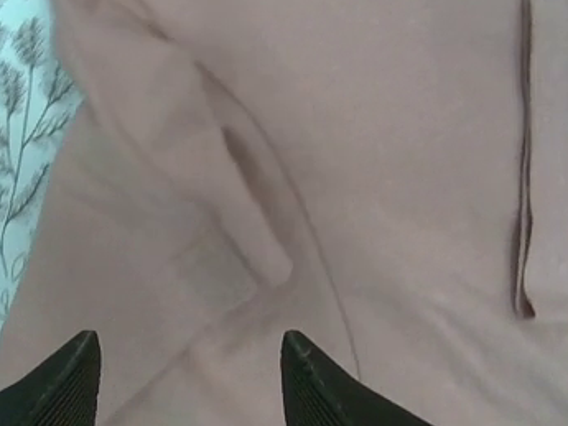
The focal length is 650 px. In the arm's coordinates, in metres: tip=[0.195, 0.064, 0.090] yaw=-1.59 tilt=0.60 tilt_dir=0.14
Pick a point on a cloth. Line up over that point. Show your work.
Cloth: at (305, 48)
Going straight down, the gripper lands at: (215, 260)
Error right in the picture ≈ 0.027 m
Error up in the picture ≈ 0.069 m
Picture right, in the arm's axes = (cos(yaw), sin(yaw)) = (cos(-1.59), sin(-1.59)) = (-0.019, -1.000)
Picture up, in the arm's axes = (-sin(yaw), cos(yaw)) = (1.000, -0.019)
Move = error right × picture right + error up × picture up = 0.027 × (-0.019, -1.000) + 0.069 × (1.000, -0.019) = (0.068, -0.028) m
New position = tip + move = (0.195, 0.064) + (0.068, -0.028) = (0.263, 0.036) m
Distance to move = √(0.068² + (-0.028)²) = 0.074 m
Lined up before the move (within 0.02 m)? 0.074 ≥ 0.02, so no
